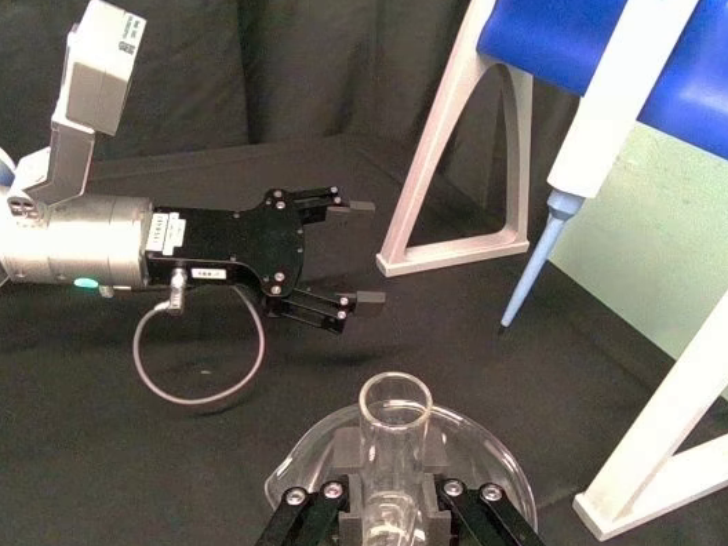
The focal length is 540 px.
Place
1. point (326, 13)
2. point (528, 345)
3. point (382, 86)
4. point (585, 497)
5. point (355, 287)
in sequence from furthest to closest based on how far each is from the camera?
point (382, 86) → point (326, 13) → point (355, 287) → point (528, 345) → point (585, 497)

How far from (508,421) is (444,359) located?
7.1 centimetres

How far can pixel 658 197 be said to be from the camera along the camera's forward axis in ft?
2.476

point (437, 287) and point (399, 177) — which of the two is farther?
point (399, 177)

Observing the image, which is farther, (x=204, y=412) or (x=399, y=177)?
(x=399, y=177)

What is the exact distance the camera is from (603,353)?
17.55 inches

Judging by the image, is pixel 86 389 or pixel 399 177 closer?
pixel 86 389

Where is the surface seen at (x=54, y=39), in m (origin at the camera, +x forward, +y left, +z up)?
(0.603, 0.352, 0.266)

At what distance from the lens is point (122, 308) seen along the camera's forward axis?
45.2 cm

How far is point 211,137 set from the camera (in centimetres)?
72.9

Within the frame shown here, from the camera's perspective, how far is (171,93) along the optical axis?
2.218ft

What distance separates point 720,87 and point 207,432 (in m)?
0.348

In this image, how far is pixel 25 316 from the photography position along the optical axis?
1.427 ft

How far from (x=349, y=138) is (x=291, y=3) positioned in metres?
0.199

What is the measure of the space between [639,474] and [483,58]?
319 mm

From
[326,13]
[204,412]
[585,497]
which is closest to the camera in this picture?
[585,497]

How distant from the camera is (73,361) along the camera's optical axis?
39.7cm

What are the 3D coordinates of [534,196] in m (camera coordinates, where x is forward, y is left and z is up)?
(0.858, -0.266, 0.120)

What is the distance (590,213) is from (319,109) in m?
0.456

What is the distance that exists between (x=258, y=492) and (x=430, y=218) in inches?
15.17

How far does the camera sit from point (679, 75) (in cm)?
28.2

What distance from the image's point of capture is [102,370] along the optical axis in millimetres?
393

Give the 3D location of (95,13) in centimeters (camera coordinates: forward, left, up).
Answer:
(22.2, 11.2, 10.9)
